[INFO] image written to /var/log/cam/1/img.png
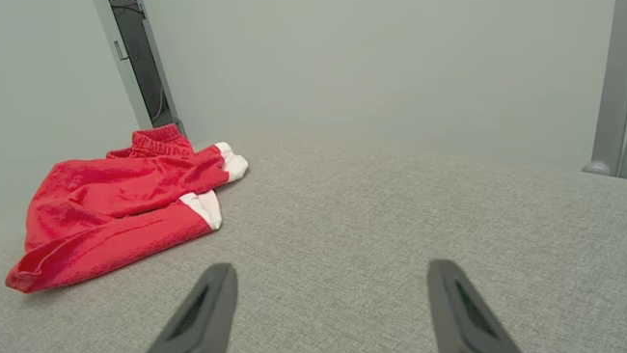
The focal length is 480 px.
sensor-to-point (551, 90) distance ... 0.699 metres
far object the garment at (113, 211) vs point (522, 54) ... point (522, 54)
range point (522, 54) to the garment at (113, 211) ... 0.591 metres
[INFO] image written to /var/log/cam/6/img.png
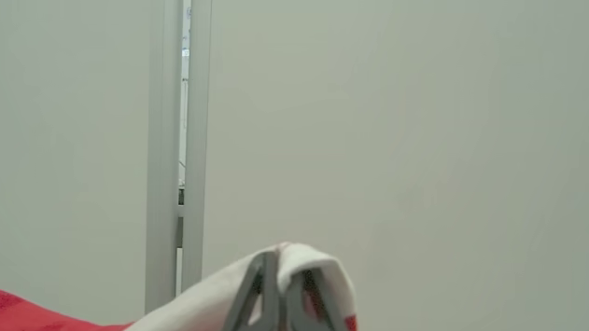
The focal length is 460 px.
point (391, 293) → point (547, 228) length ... 0.172 metres
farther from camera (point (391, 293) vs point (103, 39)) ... point (103, 39)
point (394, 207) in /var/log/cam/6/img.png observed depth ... 0.523 metres
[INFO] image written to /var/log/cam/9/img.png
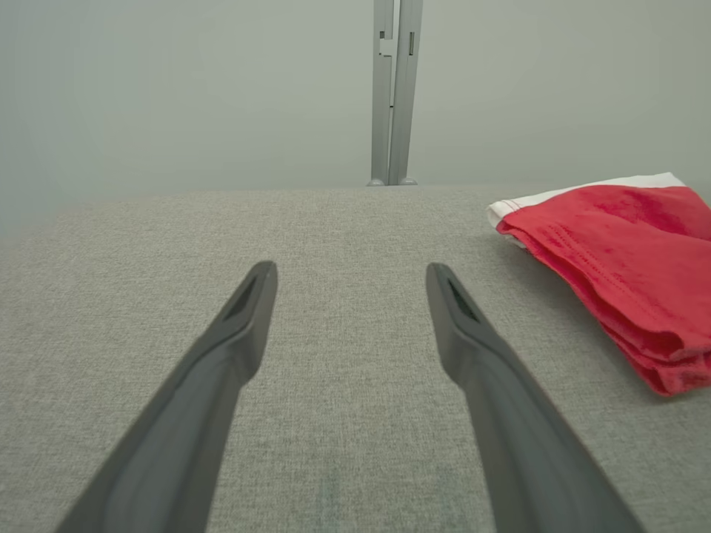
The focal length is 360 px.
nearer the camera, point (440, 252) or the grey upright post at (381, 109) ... point (440, 252)
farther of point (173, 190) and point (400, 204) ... point (173, 190)
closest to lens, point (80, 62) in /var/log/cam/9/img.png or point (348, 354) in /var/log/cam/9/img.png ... point (348, 354) in /var/log/cam/9/img.png
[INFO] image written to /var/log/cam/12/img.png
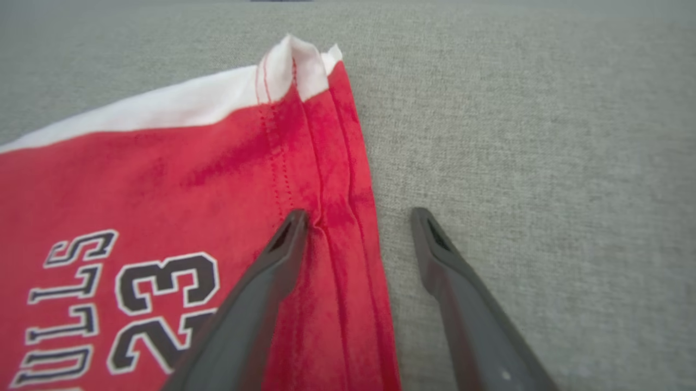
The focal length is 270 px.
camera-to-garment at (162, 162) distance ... 0.102 metres
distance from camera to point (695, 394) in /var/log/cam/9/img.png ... 0.190 metres
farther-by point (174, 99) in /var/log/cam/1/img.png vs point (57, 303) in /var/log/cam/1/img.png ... 0.950 metres
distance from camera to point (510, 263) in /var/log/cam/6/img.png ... 0.488 metres
